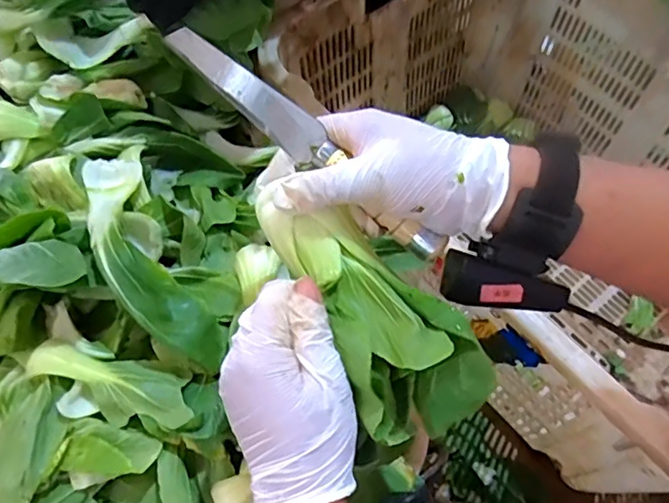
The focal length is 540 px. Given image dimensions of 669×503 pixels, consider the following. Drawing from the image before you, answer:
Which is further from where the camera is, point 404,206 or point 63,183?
point 63,183

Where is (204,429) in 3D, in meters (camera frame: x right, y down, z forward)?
(-0.085, 0.116, 0.356)

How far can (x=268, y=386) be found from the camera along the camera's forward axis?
0.874 feet

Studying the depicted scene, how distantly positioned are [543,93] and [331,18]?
42.2 cm

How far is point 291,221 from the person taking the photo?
0.998 ft

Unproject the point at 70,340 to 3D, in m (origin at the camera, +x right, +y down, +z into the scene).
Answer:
(-0.185, 0.063, 0.382)

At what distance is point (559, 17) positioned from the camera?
79.8 centimetres

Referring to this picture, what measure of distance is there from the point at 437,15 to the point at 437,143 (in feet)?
2.007

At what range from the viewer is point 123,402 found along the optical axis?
0.359m

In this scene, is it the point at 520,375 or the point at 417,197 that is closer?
the point at 417,197

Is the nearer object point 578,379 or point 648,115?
point 578,379

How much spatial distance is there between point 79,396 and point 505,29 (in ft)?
2.690

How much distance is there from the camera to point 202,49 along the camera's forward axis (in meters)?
0.315

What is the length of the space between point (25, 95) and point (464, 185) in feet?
1.364

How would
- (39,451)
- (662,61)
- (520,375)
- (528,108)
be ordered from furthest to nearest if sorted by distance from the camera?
(528,108) > (662,61) > (520,375) > (39,451)

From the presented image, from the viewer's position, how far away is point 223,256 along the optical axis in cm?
45.5

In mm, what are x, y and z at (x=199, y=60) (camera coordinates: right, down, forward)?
(-79, -112, 318)

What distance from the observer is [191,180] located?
18.74 inches

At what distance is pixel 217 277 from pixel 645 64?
2.137ft

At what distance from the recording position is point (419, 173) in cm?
28.5

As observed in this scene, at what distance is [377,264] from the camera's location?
1.007 feet

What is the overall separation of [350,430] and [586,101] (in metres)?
0.756

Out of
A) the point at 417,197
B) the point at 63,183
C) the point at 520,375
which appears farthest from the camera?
the point at 520,375
